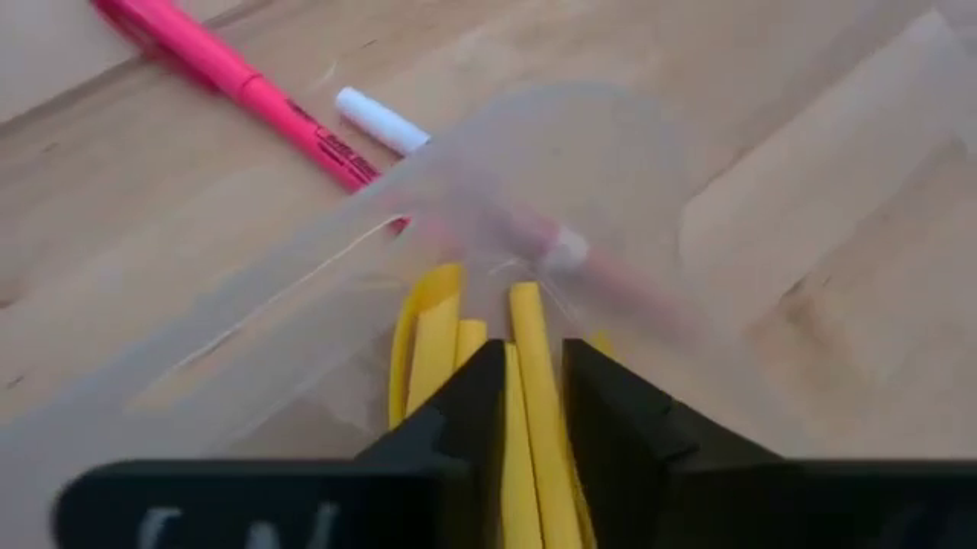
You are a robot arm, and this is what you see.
Query: What vertical offset, in the gripper frame, lies between the pink marker at (229, 67) and the gripper's approach axis? (in mm) Use a full sentence.
Result: To line the gripper up with the pink marker at (229, 67) in its own frame, it must move 65 millimeters up.
Query: Does the pink marker at (229, 67) lie left or right of the jaws? Use a full sentence.
Result: The side of the gripper that the pink marker at (229, 67) is on is the left.
Query: Determine the vertical component, in the gripper camera image, of the white marker at (382, 118)'s offset from the gripper's pointing line. (in mm) Use a full sentence.
Result: The TCP, moving up or down in the tool frame to center on the white marker at (382, 118), needs to go 50 millimeters up.
Query: Is the white marker at (382, 118) further left than the gripper is? Answer yes or no.
Result: Yes
Query: How far forward until the jaws are level with the pink marker at (229, 67)? (in mm) Use a full sentence.
Result: Only counting the approach direction, the pink marker at (229, 67) is forward of the fingertip plane by 65 millimeters.
Query: Along the direction of approach, how far does the white marker at (382, 118) lie ahead of the tips? (in mm) Use a full sentence.
Result: The approach depth from the fingertips to the white marker at (382, 118) is about 66 millimeters.
